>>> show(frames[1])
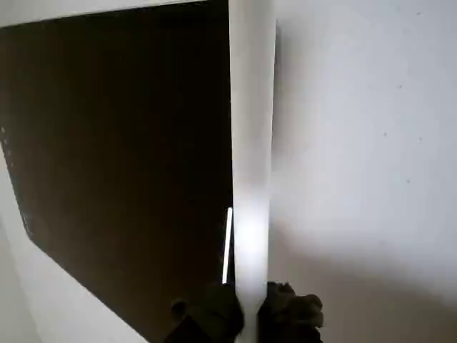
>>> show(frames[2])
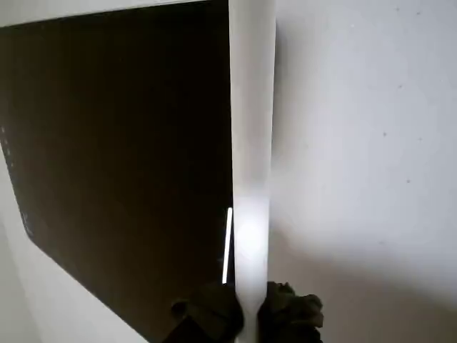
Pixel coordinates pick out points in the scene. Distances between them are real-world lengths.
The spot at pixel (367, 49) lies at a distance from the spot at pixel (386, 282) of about 0.10 meters.
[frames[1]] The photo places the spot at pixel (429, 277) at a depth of 0.10 meters.
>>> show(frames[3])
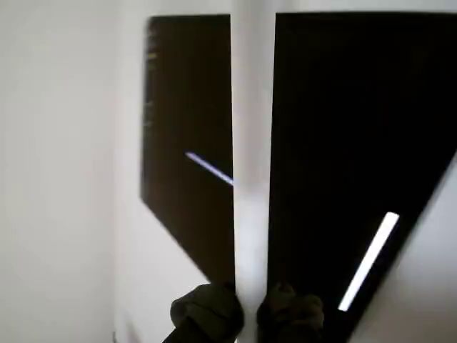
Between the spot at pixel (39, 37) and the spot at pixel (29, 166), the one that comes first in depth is the spot at pixel (39, 37).
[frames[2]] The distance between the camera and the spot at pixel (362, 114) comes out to 0.09 meters.
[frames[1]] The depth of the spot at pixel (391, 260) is 0.11 meters.
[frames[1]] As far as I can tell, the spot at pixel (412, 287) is 0.10 meters from the camera.
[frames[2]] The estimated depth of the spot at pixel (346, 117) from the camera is 0.10 meters.
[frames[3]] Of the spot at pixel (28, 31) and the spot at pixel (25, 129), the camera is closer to the spot at pixel (28, 31).
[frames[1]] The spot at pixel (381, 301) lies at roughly 0.11 meters from the camera.
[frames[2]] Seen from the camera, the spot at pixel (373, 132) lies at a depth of 0.09 meters.
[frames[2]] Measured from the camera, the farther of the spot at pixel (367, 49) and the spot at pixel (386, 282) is the spot at pixel (386, 282).
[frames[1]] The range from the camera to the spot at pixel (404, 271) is 0.10 meters.
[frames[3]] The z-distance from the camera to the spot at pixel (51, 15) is 0.33 meters.
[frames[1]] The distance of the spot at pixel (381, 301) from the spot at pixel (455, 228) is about 0.05 meters.
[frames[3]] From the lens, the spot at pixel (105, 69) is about 0.39 meters away.
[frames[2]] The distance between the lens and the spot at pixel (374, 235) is 0.11 meters.
